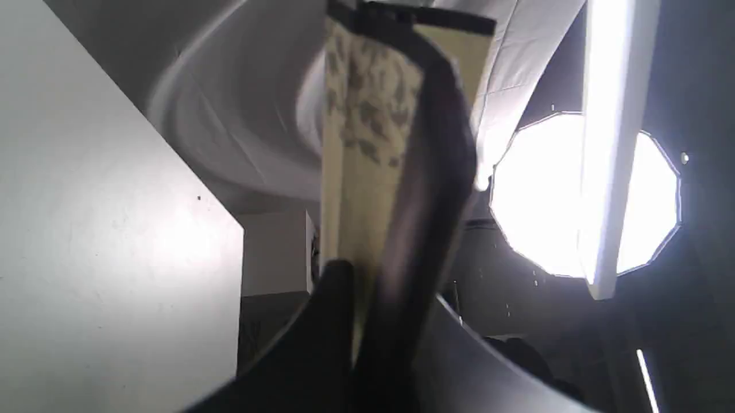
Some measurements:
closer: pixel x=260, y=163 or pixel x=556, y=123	pixel x=260, y=163
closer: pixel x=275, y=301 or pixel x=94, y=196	pixel x=94, y=196
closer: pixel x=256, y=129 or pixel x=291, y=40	pixel x=291, y=40
